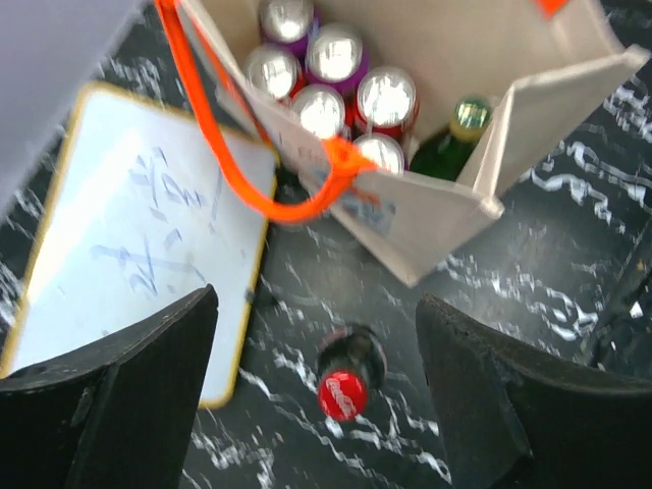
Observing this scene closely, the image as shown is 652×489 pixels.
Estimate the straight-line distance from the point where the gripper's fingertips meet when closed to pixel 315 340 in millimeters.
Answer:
325

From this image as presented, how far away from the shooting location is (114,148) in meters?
0.392

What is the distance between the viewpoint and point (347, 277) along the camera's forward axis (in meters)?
0.467

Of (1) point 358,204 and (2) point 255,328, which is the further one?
(2) point 255,328

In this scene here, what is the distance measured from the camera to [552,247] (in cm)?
44.5

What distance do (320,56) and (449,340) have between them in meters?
0.352

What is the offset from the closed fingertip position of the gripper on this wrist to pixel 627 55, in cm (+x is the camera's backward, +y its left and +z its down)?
(-6.1, -16.6, -12.1)

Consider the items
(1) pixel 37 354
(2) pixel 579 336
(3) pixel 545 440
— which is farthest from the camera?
(2) pixel 579 336

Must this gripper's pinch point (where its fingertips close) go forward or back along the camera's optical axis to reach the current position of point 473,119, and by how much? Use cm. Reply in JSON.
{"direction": "forward", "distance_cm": 13.7}

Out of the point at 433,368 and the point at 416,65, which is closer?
the point at 433,368

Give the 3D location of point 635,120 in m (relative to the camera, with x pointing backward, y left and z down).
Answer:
(-0.454, -0.365, -0.146)

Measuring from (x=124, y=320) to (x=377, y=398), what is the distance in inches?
11.02

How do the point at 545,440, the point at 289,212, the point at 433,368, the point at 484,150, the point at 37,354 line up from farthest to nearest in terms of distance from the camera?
the point at 37,354
the point at 289,212
the point at 484,150
the point at 433,368
the point at 545,440

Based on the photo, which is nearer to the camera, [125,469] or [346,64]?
[125,469]

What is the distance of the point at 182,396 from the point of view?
114mm

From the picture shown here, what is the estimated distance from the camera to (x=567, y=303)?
17.13 inches

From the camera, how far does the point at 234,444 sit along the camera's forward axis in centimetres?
45.6

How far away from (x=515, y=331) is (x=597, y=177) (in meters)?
0.200

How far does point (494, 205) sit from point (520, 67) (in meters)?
0.151

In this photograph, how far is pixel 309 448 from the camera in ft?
1.460

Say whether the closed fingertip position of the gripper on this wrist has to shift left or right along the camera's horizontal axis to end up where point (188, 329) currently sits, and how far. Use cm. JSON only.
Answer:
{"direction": "left", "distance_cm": 3.7}

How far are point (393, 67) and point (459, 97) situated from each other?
3.42 inches

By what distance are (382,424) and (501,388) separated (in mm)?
401

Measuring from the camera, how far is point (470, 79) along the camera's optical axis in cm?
35.3

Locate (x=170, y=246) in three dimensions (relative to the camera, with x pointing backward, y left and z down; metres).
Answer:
(-0.414, 0.154, -0.001)

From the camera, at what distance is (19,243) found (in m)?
0.526

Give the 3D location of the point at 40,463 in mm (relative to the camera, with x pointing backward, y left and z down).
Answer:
(-60, 42, 33)
